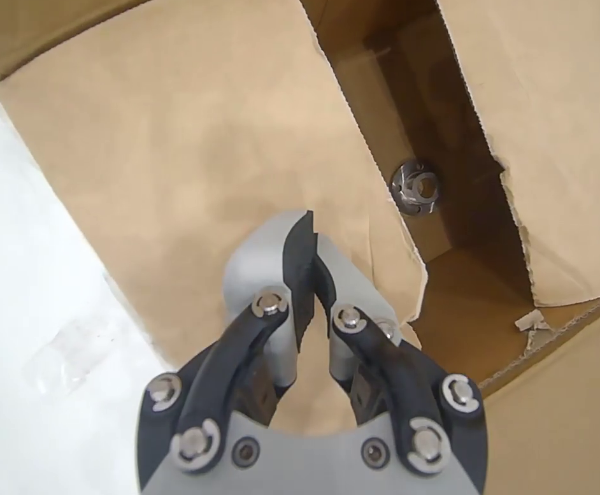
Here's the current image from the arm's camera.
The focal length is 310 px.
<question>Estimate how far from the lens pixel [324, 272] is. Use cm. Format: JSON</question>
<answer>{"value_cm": 10.9}</answer>
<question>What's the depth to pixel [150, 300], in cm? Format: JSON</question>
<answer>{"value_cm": 12.6}</answer>
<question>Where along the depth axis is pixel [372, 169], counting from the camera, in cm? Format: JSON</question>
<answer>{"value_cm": 12.5}</answer>
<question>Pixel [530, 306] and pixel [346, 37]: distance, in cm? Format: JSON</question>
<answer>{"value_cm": 24.6}</answer>
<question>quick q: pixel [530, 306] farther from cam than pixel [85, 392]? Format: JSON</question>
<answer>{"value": false}</answer>
